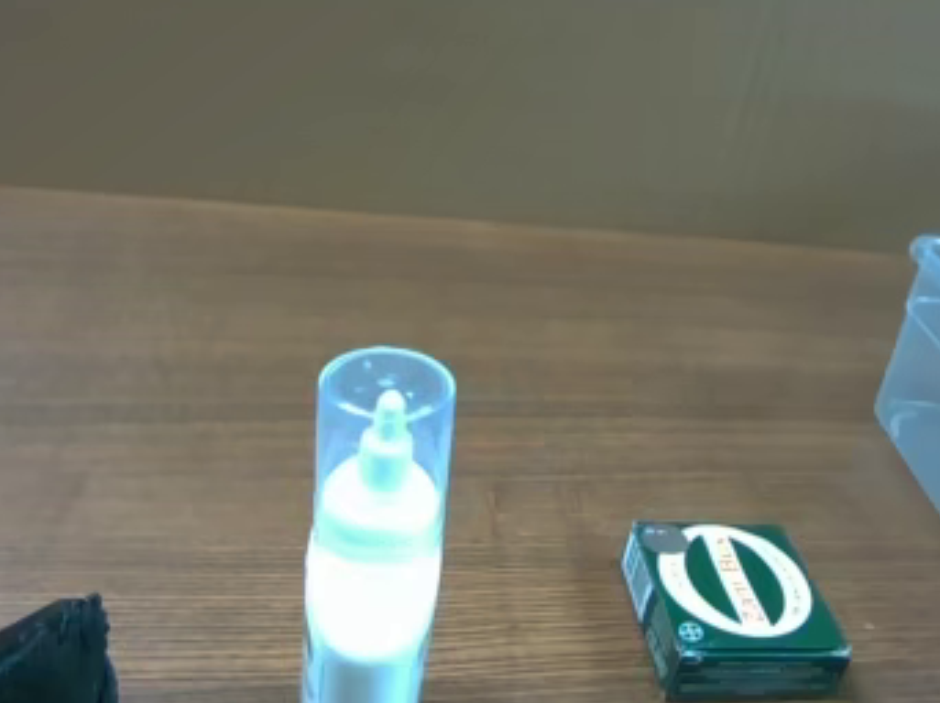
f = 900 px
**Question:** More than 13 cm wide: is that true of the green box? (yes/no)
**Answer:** No.

